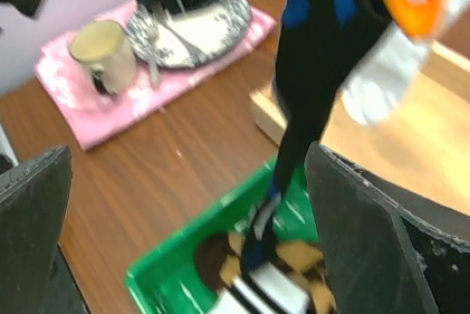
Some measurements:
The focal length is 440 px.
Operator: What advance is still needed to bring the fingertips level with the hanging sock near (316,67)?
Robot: The forward offset of the hanging sock near (316,67) from the gripper's fingertips along the gripper's pointing direction is 0.12 m.
